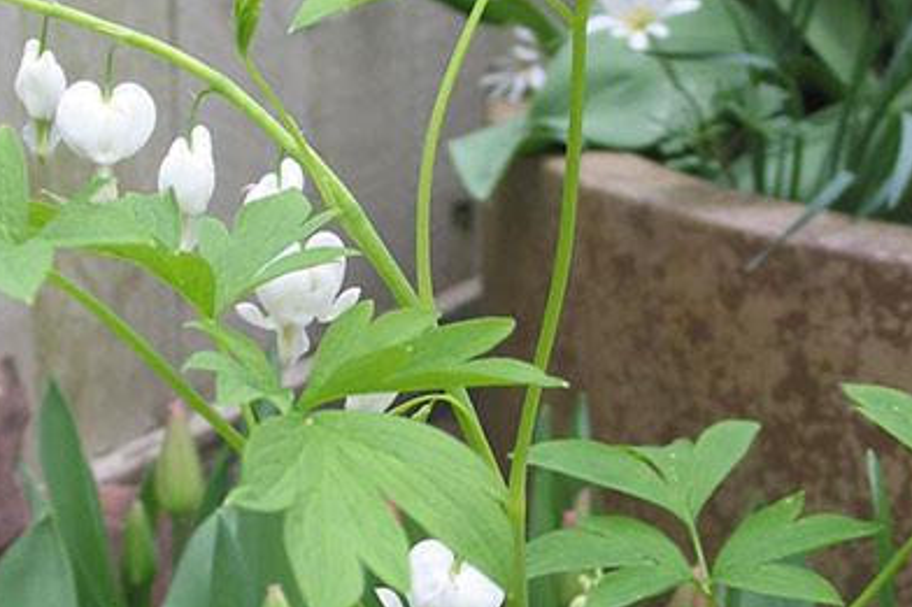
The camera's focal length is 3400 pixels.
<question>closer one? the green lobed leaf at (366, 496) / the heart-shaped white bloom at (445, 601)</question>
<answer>green lobed leaf</answer>
